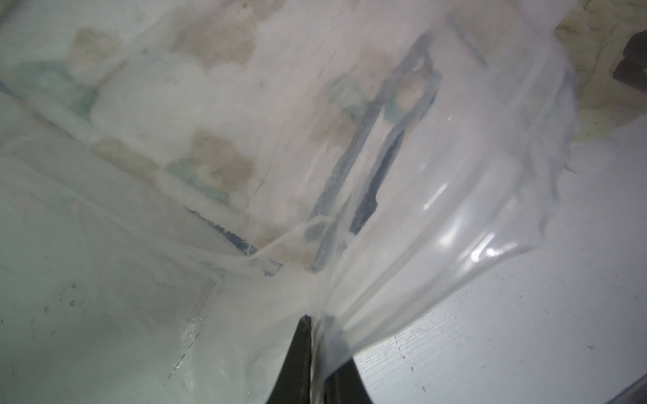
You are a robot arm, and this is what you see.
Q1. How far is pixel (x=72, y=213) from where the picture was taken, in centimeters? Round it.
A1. 22 centimeters

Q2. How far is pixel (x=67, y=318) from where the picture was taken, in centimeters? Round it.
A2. 20 centimeters

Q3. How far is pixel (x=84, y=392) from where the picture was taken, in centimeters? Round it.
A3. 19 centimeters

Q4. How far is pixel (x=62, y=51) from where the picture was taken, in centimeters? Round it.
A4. 14 centimeters

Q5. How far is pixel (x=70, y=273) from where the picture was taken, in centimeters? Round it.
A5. 21 centimeters

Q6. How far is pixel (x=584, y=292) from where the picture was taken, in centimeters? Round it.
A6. 24 centimeters

